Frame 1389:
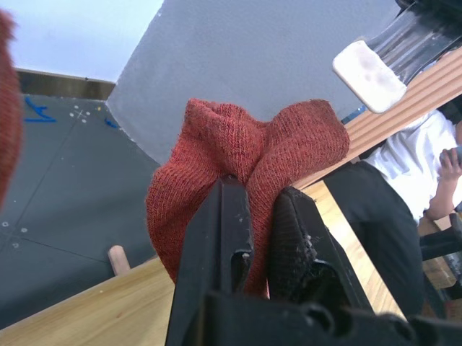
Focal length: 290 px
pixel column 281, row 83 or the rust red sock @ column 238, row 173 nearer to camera The rust red sock @ column 238, row 173
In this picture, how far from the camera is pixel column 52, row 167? Around 822 mm
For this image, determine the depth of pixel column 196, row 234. Around 70 mm
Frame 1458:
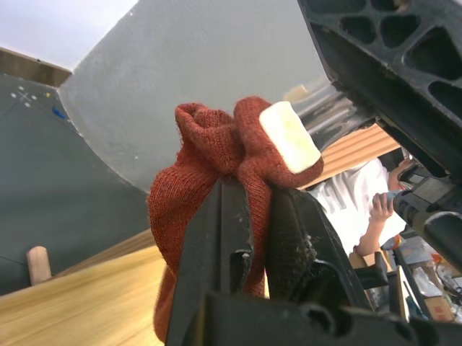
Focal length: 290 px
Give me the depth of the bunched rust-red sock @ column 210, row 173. Around 95 mm
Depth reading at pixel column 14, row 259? Around 689 mm
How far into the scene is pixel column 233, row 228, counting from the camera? Around 67 mm
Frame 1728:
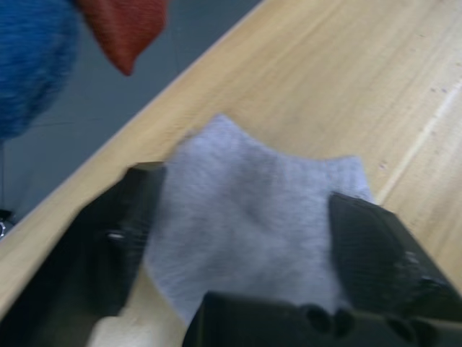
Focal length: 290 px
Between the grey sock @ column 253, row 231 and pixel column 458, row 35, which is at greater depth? Pixel column 458, row 35
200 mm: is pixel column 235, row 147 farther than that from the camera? Nope
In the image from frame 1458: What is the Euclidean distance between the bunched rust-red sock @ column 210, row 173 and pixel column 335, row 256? Around 48 mm
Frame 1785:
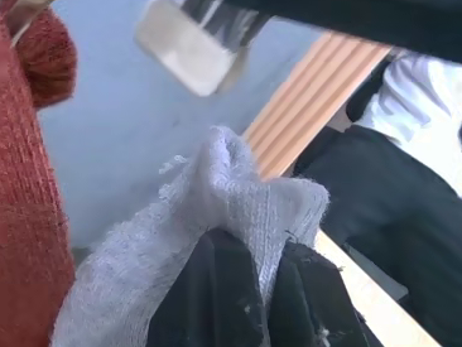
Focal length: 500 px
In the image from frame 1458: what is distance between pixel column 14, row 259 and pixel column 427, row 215 Around 866 mm
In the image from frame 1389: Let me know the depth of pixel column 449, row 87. Around 316 mm
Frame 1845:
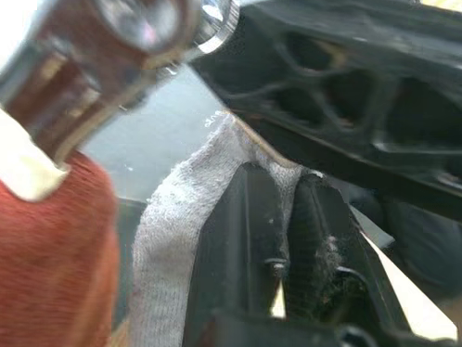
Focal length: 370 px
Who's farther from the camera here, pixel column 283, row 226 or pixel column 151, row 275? Pixel column 151, row 275
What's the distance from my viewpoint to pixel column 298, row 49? Around 61 mm
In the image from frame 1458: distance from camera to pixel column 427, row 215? Around 99 mm
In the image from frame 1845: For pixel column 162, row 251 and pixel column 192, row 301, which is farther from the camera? Pixel column 162, row 251
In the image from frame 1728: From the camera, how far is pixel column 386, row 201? Around 125 mm
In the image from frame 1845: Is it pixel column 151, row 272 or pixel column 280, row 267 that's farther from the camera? Pixel column 151, row 272
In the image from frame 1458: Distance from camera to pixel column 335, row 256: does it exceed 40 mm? Yep
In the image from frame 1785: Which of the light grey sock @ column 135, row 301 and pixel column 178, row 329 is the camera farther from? The light grey sock @ column 135, row 301
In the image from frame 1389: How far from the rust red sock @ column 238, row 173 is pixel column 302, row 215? Around 29 mm
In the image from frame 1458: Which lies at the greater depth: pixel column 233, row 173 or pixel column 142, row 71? Pixel column 142, row 71
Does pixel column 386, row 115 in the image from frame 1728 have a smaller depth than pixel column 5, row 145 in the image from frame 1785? Nope
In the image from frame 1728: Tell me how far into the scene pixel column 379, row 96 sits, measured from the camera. Around 144 mm
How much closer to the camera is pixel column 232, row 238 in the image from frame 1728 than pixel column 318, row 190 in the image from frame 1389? 371 mm
